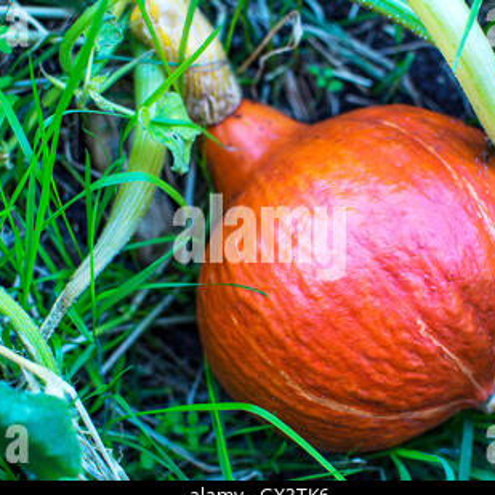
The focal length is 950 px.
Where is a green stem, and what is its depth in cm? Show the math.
Position in the image: (122, 205)
Edge pixels: (48, 337), (164, 77)
Apparent size = sqrt((164 - 48)**2 + (337 - 77)**2) = 285 px
True size ~ 14.2 cm
Depth = focal length * true size / apparent size = 950 * 14.2 / 285 = 47.3 cm
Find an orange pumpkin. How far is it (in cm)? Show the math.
Position in the image: (393, 276)
Edge pixels: (335, 449), (406, 106)
Apparent size = sqrt((406 - 335)**2 + (449 - 106)**2) = 350 px
True size ~ 16.5 cm
Depth = focal length * true size / apparent size = 950 * 16.5 / 350 = 44.8 cm
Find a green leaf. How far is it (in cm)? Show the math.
Position in the image: (172, 128)
Edge pixels: (160, 98), (186, 170)
Apparent size = sqrt((186 - 160)**2 + (170 - 98)**2) = 77 px
True size ~ 3.7 cm
Depth = focal length * true size / apparent size = 950 * 3.7 / 77 = 45.6 cm
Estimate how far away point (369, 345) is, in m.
0.439
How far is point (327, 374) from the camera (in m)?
0.445
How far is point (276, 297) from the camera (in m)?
0.445
